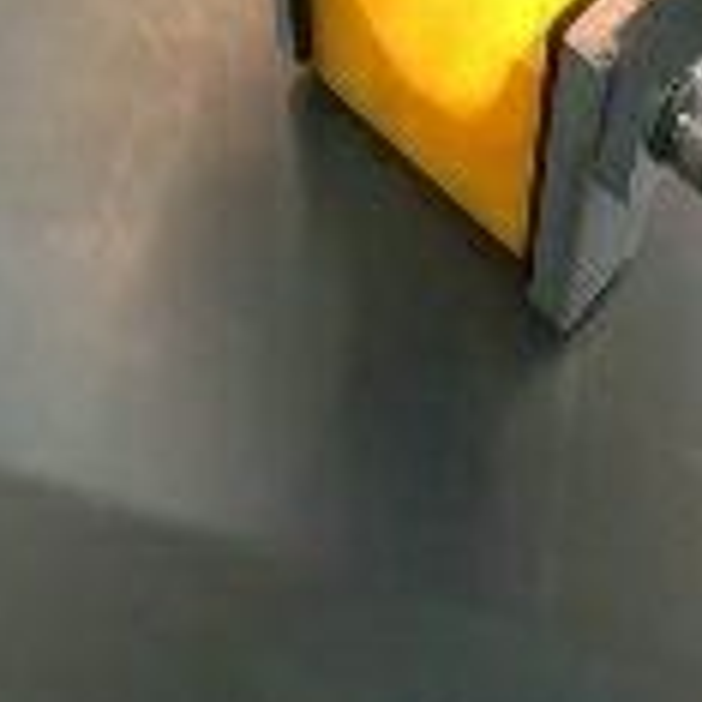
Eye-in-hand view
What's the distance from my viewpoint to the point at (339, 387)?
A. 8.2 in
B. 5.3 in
B
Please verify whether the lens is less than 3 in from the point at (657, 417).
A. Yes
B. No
B
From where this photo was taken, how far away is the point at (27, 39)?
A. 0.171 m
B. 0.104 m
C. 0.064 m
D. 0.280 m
A
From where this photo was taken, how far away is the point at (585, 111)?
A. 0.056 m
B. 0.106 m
B
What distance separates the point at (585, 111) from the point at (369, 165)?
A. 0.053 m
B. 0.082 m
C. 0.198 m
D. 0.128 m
A
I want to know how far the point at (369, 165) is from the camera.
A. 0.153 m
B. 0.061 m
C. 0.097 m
A
